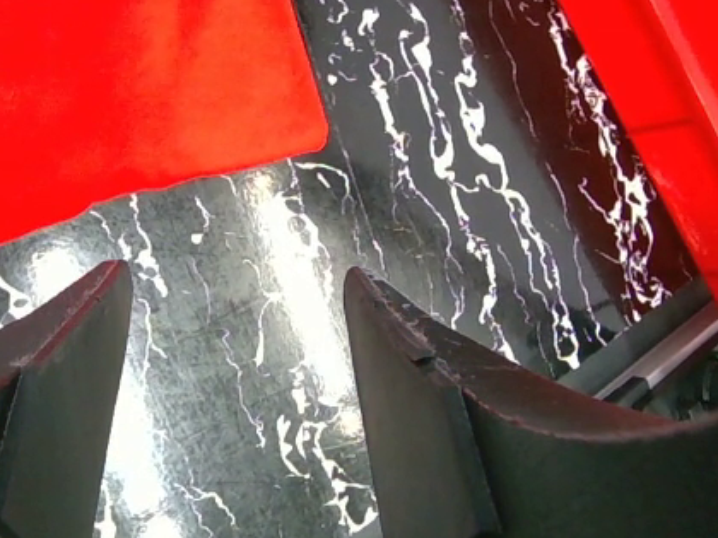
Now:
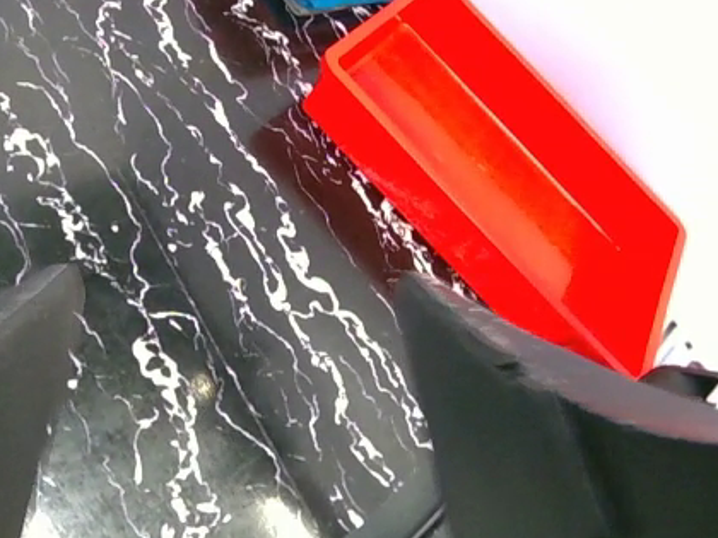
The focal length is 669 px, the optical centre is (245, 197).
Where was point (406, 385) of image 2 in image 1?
[560, 288]
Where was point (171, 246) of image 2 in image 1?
[331, 78]
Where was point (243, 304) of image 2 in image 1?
[403, 166]
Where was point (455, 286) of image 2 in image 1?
[636, 177]
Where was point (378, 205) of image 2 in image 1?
[574, 62]
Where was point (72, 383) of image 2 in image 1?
[196, 238]
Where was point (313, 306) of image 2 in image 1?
[480, 179]
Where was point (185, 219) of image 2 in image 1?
[352, 44]
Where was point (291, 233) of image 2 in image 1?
[471, 82]
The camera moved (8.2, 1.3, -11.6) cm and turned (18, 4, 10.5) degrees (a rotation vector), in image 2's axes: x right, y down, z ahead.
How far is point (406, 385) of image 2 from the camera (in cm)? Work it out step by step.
Match in image 1: (560, 288)
Lens distortion: small
Without the rotation = (560, 288) rotated by (-18, -4, -10.5) degrees = (559, 450)
Disparity in x = 559 - 406 = 153 px
Pixels from centre = 559 - 245 = 314 px
Depth = (focal length × move right - pixels from centre × move ahead) / disparity = (669 × 8.2 - 314 × (-11.6)) / 153 = (5485.8 - (-3642.4)) / 153 = 9128.2 / 153 = 59.7 cm
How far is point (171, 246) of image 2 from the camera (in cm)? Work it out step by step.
Match in image 1: (331, 78)
Lens distortion: small
Without the rotation = (331, 78) rotated by (-18, -4, -10.5) degrees = (280, 280)
Disparity in x = 280 - 171 = 109 px
Pixels from centre = 280 - 245 = 35 px
Depth = (focal length × move right - pixels from centre × move ahead) / disparity = (669 × 8.2 - 35 × (-11.6)) / 109 = (5485.8 - (-406)) / 109 = 5891.8 / 109 = 54.1 cm
